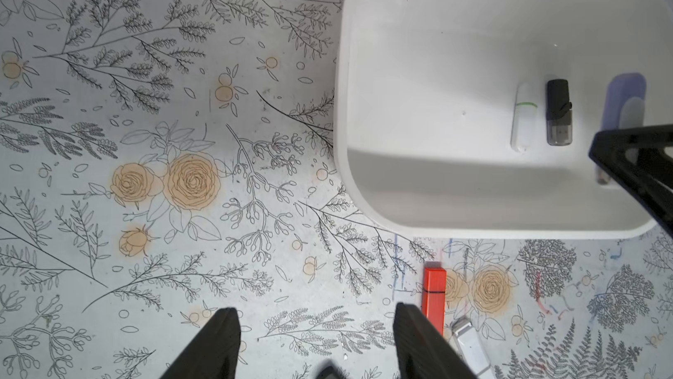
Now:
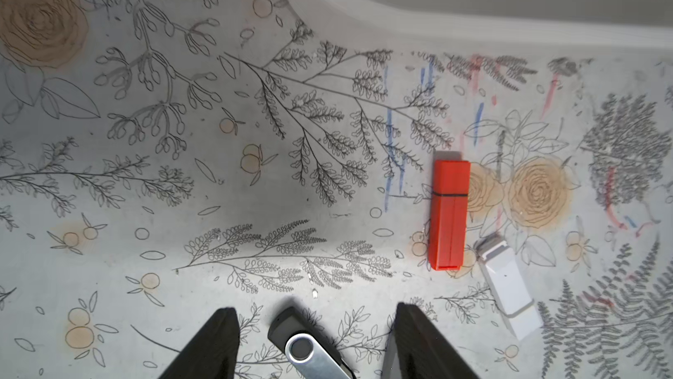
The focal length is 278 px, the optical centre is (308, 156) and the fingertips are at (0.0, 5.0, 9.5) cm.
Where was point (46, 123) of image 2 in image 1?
[189, 243]
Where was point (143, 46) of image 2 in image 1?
[250, 197]
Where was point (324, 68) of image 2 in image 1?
[356, 210]
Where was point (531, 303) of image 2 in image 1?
[488, 367]
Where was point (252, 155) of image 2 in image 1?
[310, 263]
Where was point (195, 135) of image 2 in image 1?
[277, 250]
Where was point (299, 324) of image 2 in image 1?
out of view
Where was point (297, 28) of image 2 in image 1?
[341, 186]
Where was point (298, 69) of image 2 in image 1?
[341, 210]
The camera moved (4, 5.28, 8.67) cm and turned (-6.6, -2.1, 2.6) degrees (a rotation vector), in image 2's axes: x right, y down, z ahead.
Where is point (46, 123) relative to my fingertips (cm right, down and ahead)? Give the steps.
Match in image 1: (189, 243)
Lens distortion: small
Without the rotation = (189, 243) rotated by (6.6, 2.1, -2.6) degrees = (207, 213)
Parallax in x = 207 - 46 = 161 px
Pixels from centre = 207 - 308 = -101 px
Depth = (focal length × move right - pixels from centre × move ahead) / parallax = (278 × 4 - (-101) × 8.67) / 161 = (1112 - (-875.67)) / 161 = 1987.67 / 161 = 12.3 cm
Right of the camera = (x - centre x) × depth / focal length = (46 - 308) × 12.3 / 278 = -11.6 cm
Down from the camera = (y - centre y) × depth / focal length = (123 - 156) × 12.3 / 278 = -1.5 cm
Offset = (right, down, depth) - fingertips = (-11.6, -1.5, 12.3) - (0.0, 5.0, 9.5) = (-11.6, -6.5, 2.8) cm
Would closing now pinch that exact spot? no
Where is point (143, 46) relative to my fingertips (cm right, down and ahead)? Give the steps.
Match in image 1: (250, 197)
Lens distortion: small, but non-square pixels can throw off triangulation
Estimated depth ≈ 12.6 cm
Right of the camera ≈ -7.5 cm
Down from the camera ≈ -4.7 cm
Offset = (right, down, depth) - fingertips = (-7.5, -4.7, 12.6) - (0.0, 5.0, 9.5) = (-7.5, -9.7, 3.1) cm
Would closing now pinch that exact spot? no
